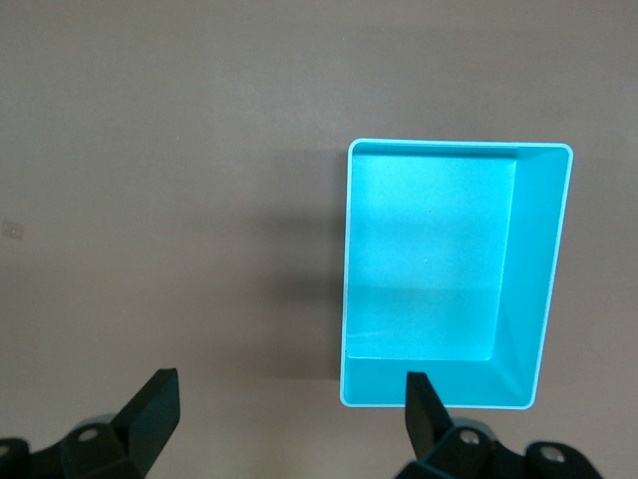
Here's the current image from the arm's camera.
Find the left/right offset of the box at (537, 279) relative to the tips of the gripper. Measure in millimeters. 269 to the right
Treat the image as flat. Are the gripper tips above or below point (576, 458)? above
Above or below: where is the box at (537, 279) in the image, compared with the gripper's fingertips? above
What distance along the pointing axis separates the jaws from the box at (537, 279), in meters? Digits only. 0.286
